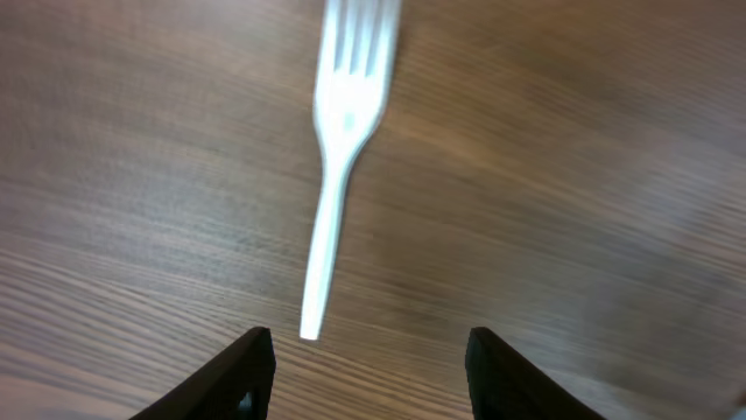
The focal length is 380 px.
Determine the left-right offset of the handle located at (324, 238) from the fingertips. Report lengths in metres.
0.022 to the left
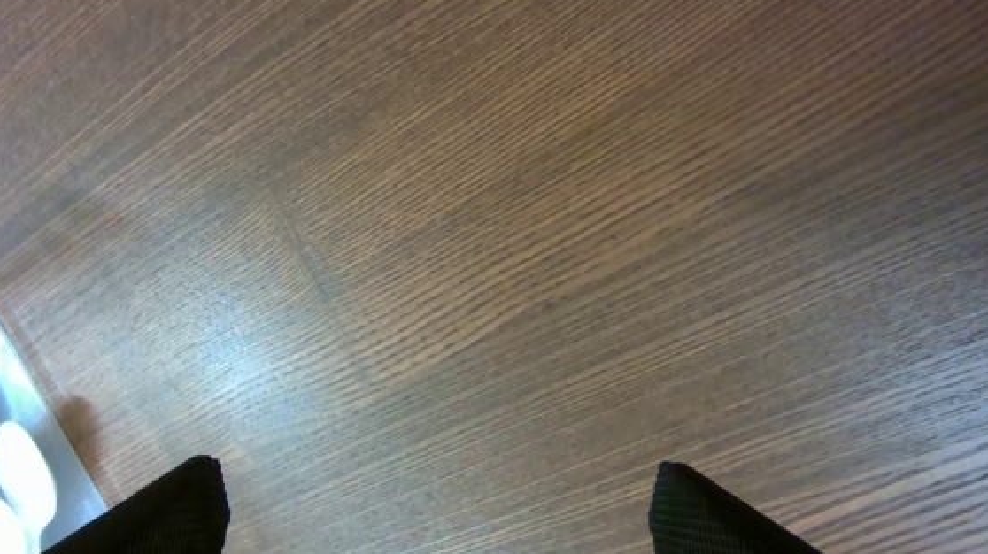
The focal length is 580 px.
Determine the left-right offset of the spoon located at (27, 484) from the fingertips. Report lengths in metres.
0.201 to the left
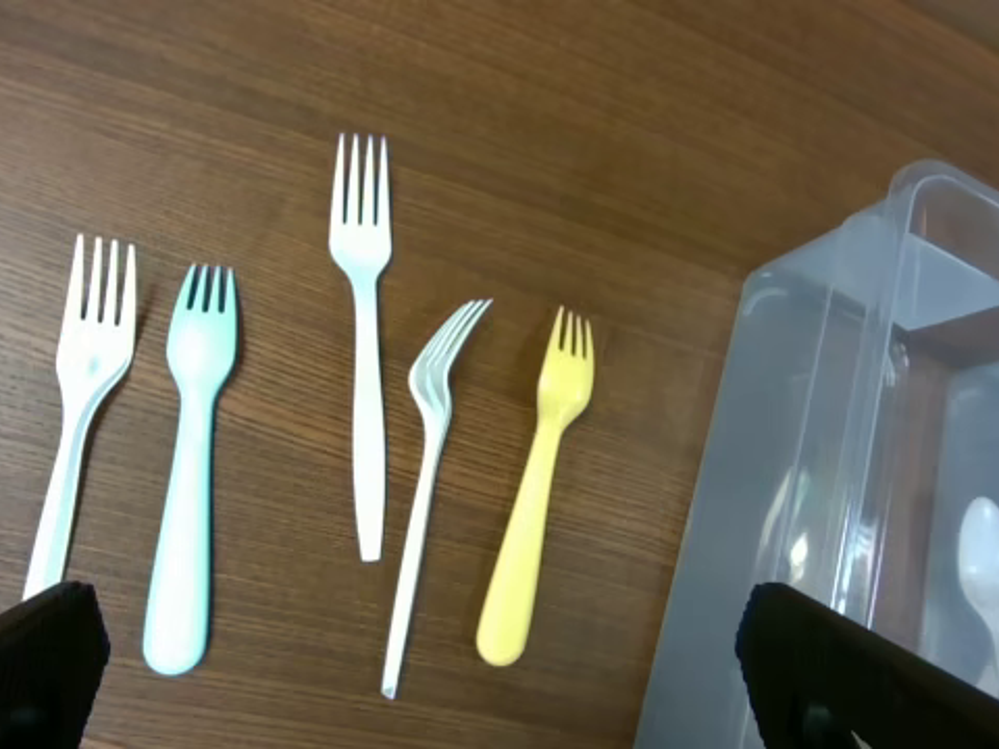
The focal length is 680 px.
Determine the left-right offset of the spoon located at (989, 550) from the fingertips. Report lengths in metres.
0.294 to the right
